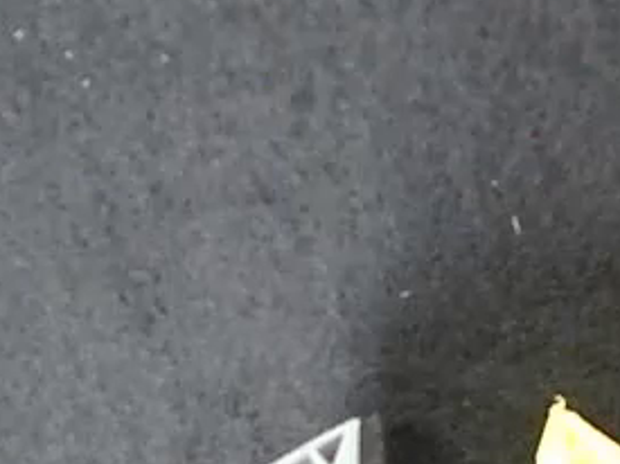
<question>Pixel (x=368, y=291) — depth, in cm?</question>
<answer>11.9</answer>
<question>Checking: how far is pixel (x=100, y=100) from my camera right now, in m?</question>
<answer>0.123</answer>
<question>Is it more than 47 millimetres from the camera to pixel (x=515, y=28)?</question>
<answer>yes</answer>
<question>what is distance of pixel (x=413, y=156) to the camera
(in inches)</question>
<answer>4.5</answer>
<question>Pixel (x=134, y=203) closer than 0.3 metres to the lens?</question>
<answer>yes</answer>
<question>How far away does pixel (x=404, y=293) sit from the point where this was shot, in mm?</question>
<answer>118</answer>
